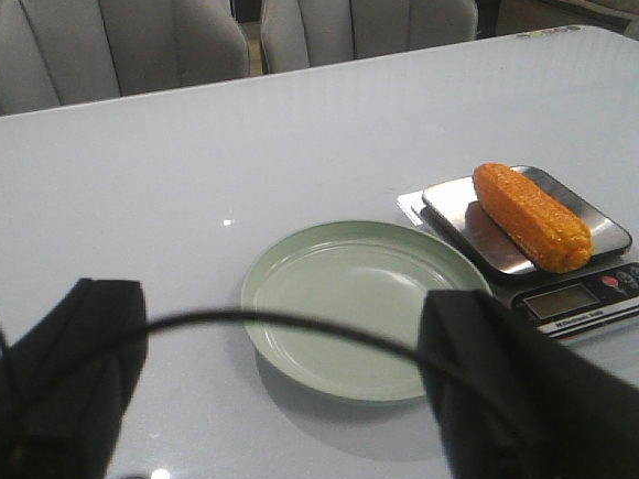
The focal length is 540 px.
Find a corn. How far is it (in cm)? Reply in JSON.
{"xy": [554, 238], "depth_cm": 41.5}
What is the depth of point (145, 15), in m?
1.080
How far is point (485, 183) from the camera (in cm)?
48.8
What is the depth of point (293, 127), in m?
0.760
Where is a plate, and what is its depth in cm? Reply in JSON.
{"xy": [364, 274], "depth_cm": 48.2}
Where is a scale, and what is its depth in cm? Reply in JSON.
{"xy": [569, 304], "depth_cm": 42.2}
